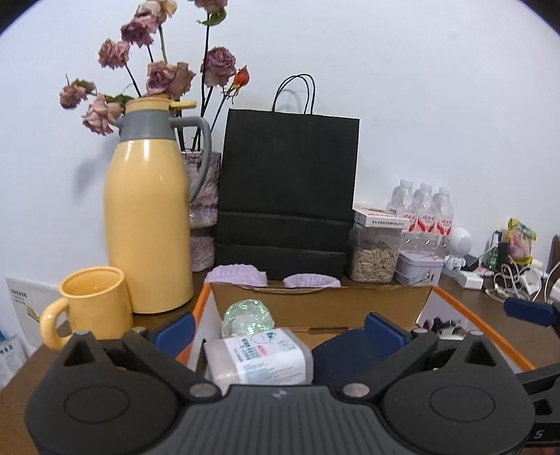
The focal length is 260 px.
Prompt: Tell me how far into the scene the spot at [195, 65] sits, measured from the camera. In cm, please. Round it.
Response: 46 centimeters.

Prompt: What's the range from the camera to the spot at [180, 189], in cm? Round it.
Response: 33 centimeters.

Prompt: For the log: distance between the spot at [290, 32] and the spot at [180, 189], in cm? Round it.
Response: 47 centimeters.

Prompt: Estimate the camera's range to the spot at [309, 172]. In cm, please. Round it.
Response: 45 centimeters.

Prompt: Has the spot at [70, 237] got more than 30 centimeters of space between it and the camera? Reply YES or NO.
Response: YES.

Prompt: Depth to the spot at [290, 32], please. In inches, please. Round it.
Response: 18 inches.

